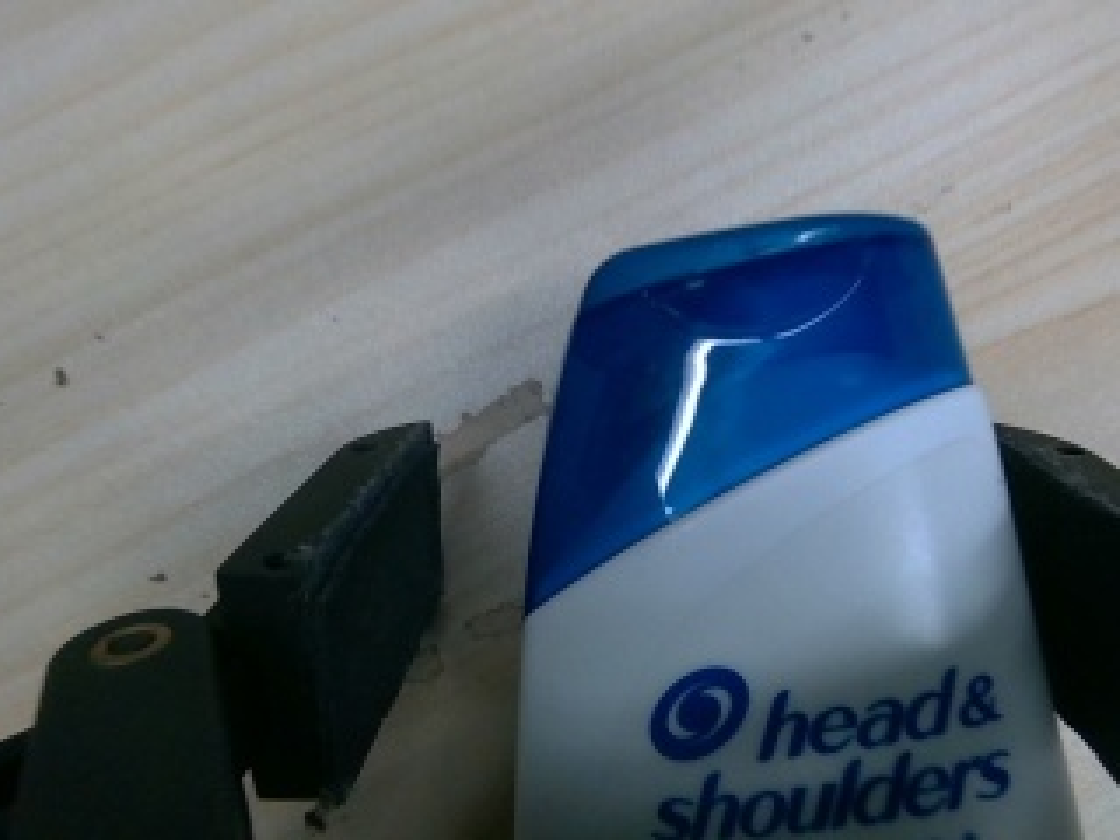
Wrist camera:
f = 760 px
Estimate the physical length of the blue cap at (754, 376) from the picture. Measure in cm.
5 cm
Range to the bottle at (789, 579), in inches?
3 in
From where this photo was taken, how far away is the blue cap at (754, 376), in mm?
75 mm
